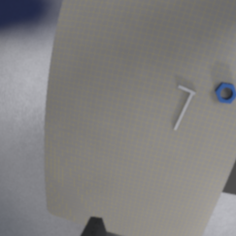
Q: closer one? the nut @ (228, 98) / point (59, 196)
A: The nut @ (228, 98)
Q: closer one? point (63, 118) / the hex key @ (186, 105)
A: The hex key @ (186, 105)
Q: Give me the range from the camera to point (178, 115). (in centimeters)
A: Approx. 39 centimeters
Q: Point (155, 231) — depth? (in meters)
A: Approx. 0.49 meters
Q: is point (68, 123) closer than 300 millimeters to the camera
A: No
